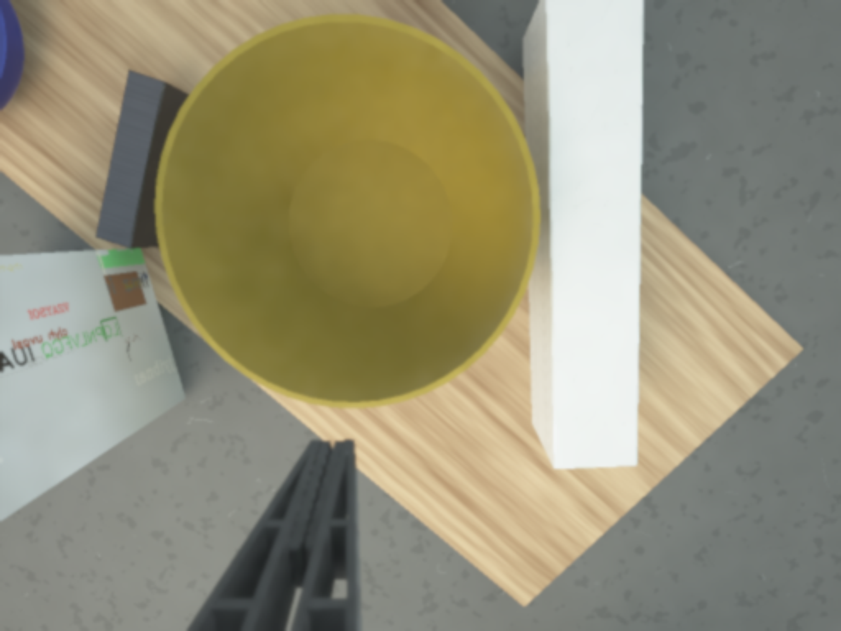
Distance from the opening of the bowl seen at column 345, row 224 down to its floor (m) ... 0.071 m
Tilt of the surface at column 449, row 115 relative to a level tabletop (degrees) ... 63°
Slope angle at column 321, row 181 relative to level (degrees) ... 0°
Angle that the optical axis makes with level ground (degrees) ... 80°
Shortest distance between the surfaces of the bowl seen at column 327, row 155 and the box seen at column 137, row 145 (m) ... 0.036 m
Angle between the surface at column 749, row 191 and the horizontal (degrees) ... 0°
